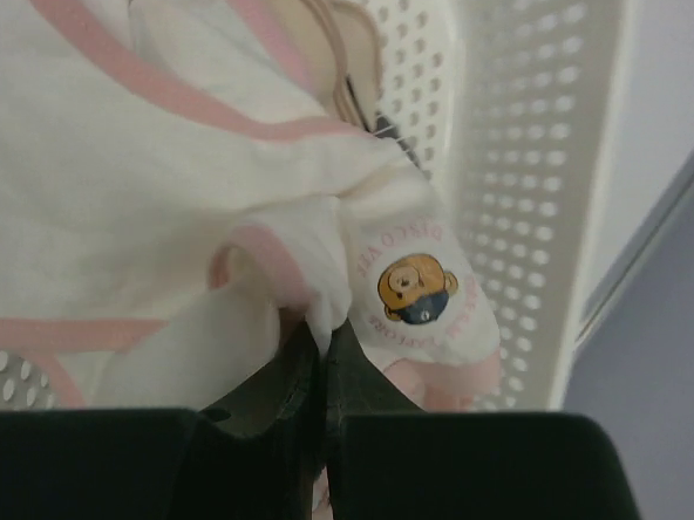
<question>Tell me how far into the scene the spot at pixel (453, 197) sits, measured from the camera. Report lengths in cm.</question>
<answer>26.6 centimeters.</answer>
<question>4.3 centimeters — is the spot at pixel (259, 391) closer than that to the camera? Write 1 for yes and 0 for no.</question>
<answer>0</answer>
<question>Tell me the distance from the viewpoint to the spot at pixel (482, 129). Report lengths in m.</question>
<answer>0.244 meters.</answer>
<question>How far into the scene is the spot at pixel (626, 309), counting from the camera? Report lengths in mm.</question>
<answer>384 millimeters.</answer>
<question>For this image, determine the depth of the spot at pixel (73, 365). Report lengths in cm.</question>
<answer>15.0 centimeters.</answer>
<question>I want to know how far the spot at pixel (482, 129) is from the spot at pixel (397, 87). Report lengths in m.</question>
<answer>0.050 meters.</answer>
